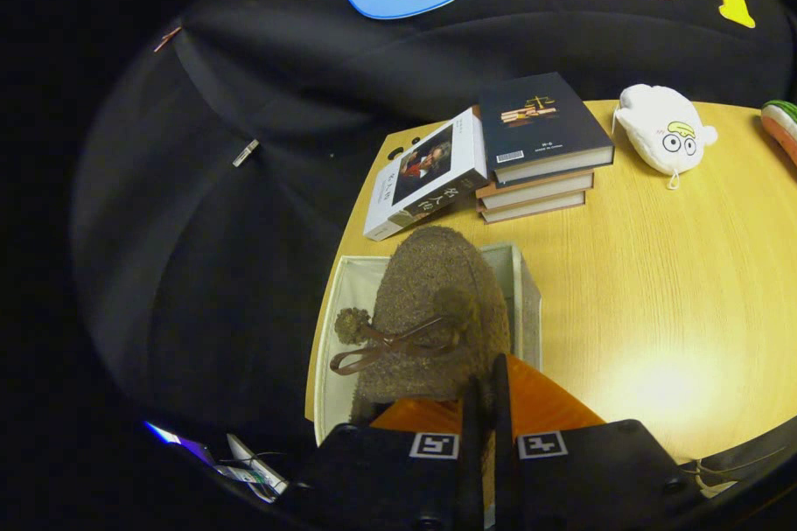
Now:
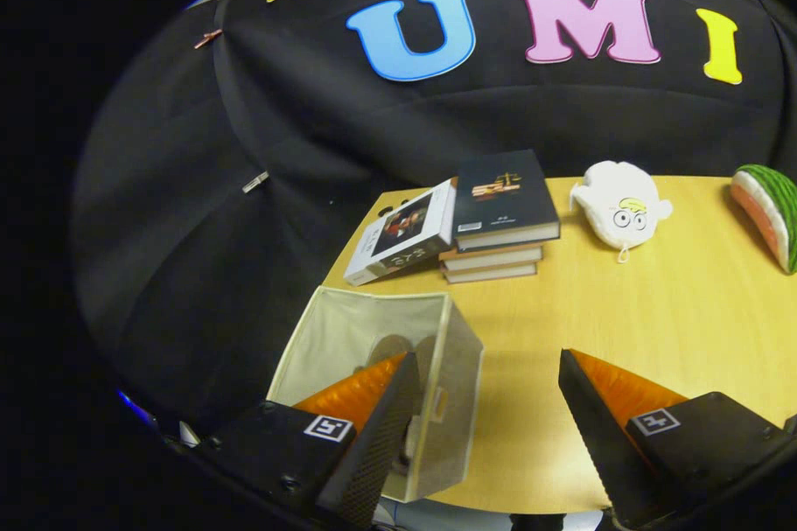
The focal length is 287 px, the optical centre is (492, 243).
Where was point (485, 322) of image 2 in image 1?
[535, 261]
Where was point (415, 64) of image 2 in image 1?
[409, 1]
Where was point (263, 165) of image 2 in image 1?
[251, 134]
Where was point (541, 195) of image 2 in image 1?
[585, 117]
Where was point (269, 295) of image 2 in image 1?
[282, 267]
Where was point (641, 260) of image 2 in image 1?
[691, 187]
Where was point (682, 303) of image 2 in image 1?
[736, 235]
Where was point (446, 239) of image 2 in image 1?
[483, 173]
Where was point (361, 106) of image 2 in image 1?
[352, 49]
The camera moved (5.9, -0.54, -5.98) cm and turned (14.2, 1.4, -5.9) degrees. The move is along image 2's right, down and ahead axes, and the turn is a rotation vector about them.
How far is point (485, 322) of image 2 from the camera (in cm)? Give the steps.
In image 1: (535, 261)
Lens distortion: too large to triangulate
Depth by eye ≈ 45.6 cm
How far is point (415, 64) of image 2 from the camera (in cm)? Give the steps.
In image 1: (409, 1)
Lens distortion: too large to triangulate
Depth by eye ≈ 58.4 cm
